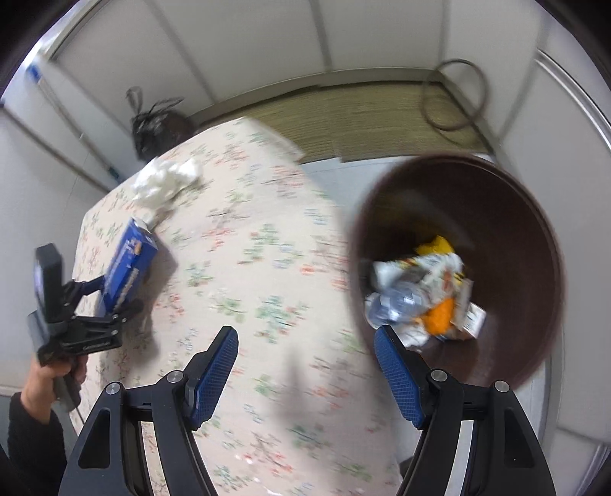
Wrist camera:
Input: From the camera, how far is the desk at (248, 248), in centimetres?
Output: 24.6 cm
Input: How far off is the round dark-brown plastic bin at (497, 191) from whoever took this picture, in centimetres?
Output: 19.8 cm
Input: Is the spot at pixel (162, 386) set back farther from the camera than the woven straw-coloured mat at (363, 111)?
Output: no
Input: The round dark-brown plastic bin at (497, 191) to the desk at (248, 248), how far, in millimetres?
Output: 299 mm
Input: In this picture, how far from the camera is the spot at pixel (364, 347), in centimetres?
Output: 19.6 cm
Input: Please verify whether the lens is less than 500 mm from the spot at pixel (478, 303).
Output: yes
